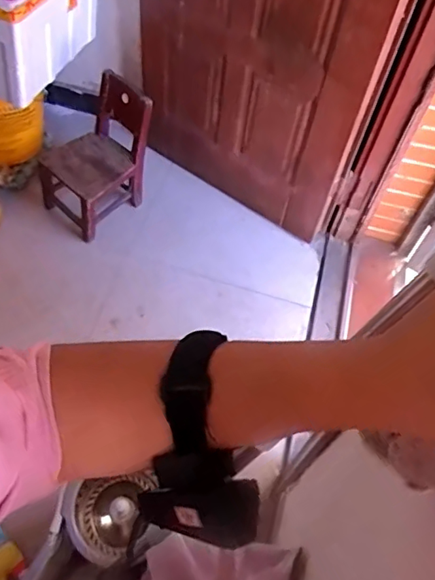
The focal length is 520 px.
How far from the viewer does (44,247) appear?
67.27 inches

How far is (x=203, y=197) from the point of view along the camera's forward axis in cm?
176.5

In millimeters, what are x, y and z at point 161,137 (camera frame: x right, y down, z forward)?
(-199, -543, 1793)

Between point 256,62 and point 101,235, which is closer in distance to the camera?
point 256,62

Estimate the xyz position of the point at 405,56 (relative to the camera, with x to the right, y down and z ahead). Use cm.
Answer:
(43.4, -54.1, 117.8)

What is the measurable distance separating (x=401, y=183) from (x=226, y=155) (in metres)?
0.539

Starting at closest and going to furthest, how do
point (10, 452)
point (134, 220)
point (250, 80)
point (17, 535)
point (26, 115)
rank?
point (10, 452) < point (17, 535) < point (250, 80) < point (26, 115) < point (134, 220)

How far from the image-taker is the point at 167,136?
70.24 inches

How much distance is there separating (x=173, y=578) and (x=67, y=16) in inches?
52.91

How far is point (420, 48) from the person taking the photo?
1152 mm

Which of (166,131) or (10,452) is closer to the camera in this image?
(10,452)

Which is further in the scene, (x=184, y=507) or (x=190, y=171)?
(x=190, y=171)

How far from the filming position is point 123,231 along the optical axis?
173.0 centimetres

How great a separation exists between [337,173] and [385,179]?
5.36 inches

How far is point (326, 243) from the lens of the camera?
174.9 cm

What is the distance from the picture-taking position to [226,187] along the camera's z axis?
176.4 cm

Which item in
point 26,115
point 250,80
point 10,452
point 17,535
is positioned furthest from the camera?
point 26,115

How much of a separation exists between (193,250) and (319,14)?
2.696 ft

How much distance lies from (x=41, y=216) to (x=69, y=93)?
0.506 metres

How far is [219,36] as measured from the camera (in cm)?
134.1

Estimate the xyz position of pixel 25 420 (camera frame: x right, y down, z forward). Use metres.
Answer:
(-0.106, 0.071, 0.291)

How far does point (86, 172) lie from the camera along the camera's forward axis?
1.503 meters

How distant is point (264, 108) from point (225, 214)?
0.419 m
